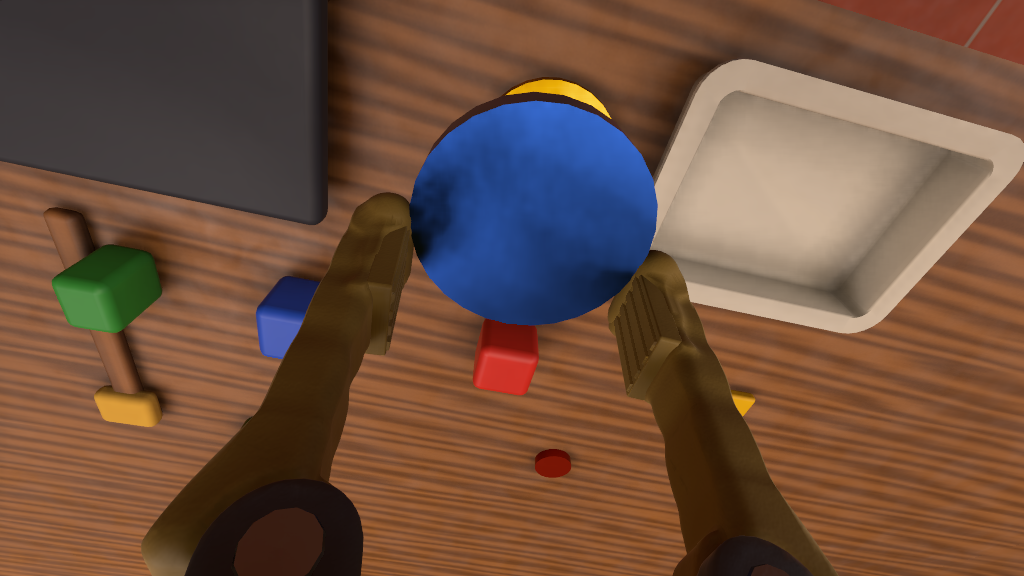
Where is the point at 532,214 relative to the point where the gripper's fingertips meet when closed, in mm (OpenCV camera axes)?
(3, -13, -17)

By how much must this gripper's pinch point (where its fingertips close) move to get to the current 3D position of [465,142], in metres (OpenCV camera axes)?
(-0.013, -0.029, -0.028)

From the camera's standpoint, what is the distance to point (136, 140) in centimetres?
28.0

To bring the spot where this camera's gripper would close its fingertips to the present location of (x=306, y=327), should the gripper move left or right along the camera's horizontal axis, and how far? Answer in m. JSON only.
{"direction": "left", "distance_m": 0.041}

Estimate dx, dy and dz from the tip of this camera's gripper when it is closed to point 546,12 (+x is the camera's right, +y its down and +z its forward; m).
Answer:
(0.019, -0.165, 0.138)

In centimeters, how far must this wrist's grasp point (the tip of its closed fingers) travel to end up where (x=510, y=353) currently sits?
24.4

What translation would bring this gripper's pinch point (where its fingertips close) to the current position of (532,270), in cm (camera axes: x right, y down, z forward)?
(0.4, 0.1, -0.7)

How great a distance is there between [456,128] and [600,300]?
0.066 m

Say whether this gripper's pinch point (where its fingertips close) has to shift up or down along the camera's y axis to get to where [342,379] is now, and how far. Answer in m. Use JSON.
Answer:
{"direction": "down", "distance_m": 0.023}

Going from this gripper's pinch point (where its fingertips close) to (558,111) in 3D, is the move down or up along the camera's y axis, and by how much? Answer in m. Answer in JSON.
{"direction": "up", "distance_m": 0.035}

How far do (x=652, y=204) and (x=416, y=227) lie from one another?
0.064 meters

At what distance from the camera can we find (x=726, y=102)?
0.299 m

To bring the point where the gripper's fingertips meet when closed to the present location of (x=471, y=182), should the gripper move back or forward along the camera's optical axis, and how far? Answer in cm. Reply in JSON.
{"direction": "back", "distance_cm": 2.2}

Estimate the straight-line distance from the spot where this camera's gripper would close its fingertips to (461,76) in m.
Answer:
0.212

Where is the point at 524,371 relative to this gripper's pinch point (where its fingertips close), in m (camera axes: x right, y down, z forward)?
(0.009, 0.079, 0.243)

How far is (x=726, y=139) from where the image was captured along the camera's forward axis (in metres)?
0.313

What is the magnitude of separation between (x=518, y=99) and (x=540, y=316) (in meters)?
0.064

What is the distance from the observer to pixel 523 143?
0.353 feet

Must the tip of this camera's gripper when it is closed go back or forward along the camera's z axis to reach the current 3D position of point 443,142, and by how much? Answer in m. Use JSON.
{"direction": "back", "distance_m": 0.028}

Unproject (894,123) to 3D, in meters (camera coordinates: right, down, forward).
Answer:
(0.232, -0.100, 0.267)
